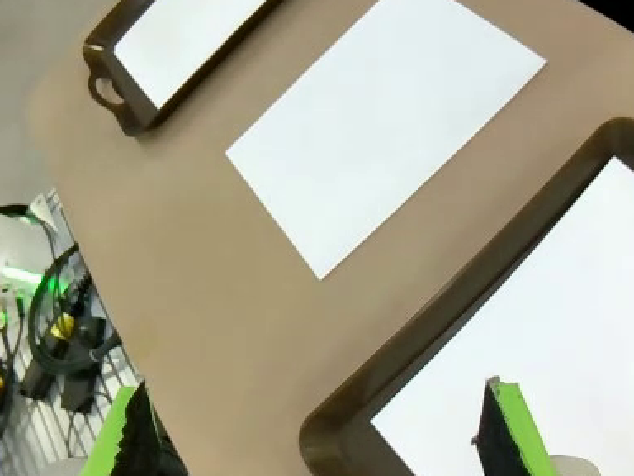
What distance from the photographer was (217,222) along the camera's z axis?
0.642 meters

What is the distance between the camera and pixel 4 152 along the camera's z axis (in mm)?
2762

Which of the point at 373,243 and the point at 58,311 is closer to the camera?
the point at 373,243

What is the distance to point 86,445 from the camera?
0.816m

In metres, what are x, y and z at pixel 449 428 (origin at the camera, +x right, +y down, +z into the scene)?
(0.105, 0.151, 0.447)

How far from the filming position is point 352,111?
0.601 meters

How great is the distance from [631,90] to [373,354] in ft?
1.066

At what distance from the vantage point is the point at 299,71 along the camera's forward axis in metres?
0.656

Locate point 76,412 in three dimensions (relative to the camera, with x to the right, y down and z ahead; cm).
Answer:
(-36.8, 27.0, 84.0)

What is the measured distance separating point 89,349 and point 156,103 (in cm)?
37.8

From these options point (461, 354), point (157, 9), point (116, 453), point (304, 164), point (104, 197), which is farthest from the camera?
point (157, 9)

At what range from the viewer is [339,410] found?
0.484 meters

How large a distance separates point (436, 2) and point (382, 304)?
32.7 centimetres

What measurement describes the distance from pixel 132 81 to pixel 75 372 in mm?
441

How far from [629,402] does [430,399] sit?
0.521 feet

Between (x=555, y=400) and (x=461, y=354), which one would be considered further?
(x=461, y=354)

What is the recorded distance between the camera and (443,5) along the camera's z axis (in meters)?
0.589

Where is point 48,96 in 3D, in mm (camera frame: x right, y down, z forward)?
(-457, -238, 924)

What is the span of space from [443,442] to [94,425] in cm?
58.0

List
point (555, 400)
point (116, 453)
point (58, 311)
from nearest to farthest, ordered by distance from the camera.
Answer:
point (116, 453) → point (555, 400) → point (58, 311)

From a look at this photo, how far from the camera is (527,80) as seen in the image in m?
0.516

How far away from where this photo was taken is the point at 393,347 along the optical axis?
47.4cm

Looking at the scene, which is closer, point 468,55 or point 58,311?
point 468,55
